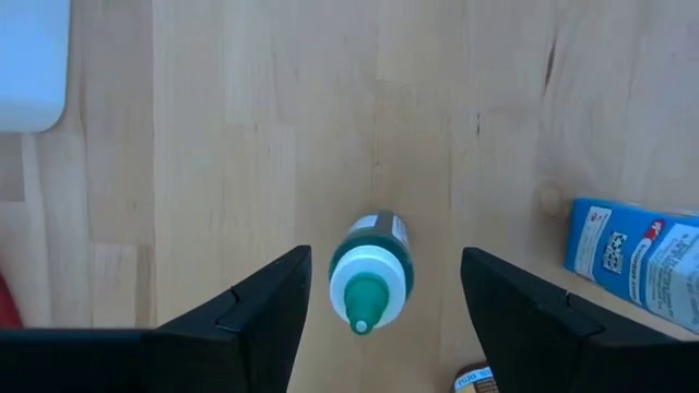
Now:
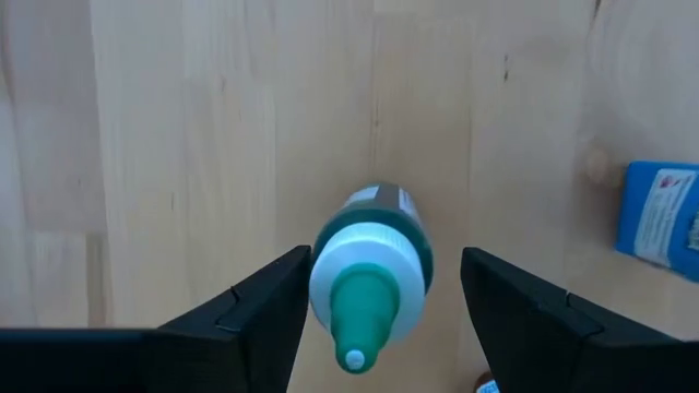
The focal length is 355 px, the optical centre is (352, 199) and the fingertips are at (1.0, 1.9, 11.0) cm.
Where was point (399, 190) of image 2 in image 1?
[393, 216]
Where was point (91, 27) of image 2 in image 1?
[153, 81]
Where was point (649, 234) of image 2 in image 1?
[583, 256]
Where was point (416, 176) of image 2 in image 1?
[407, 204]
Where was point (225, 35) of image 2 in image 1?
[259, 89]
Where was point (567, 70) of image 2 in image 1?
[526, 127]
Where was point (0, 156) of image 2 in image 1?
[72, 181]
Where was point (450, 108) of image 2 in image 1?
[434, 153]
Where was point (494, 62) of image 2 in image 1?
[468, 119]
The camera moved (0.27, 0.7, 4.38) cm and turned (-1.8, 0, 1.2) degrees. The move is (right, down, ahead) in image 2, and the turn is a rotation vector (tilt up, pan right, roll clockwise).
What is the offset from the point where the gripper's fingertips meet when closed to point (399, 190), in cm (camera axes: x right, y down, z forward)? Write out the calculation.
Same point in image 1: (393, 216)
Lens distortion: small
Without the rotation = (393, 216) rotated by (1.8, 0, -1.2) degrees = (393, 204)
Parallax in y = 204 - 190 = 14 px
Pixels from centre = 204 - 199 = 5 px
Depth = (focal length * move down - pixels from centre * move ahead) / parallax = (355 * 0.7 - 5 * 4.38) / 14 = (248.5 - 21.9) / 14 = 226.6 / 14 = 16.2 cm
Right of the camera = (x - centre x) * depth / focal length = (399 - 352) * 16.2 / 355 = 2.1 cm
Down from the camera = (y - centre y) * depth / focal length = (190 - 199) * 16.2 / 355 = -0.4 cm
From the fingertips = (right, down, depth) - fingertips = (2.1, -0.4, 16.2) - (1.0, 1.9, 11.0) = (1.1, -2.3, 5.2) cm
Would closing now pinch that exact spot? no
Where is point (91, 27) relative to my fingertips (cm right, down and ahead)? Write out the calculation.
Same point in image 1: (153, 81)
Lens distortion: small
Without the rotation = (153, 81) rotated by (1.8, 0, -1.2) degrees = (148, 73)
Parallax in x = 148 - 91 = 57 px
Pixels from centre = 148 - 352 = -204 px
Depth = (focal length * move right - pixels from centre * move ahead) / parallax = (355 * 0.27 - (-204) * 4.38) / 57 = (95.85 - (-893.52)) / 57 = 989.37 / 57 = 17.4 cm
Right of the camera ≈ -13.0 cm
Down from the camera ≈ -8.6 cm
From the fingertips = (right, down, depth) - fingertips = (-13.0, -8.6, 17.4) - (1.0, 1.9, 11.0) = (-14.0, -10.5, 6.4) cm
Would closing now pinch that exact spot? no
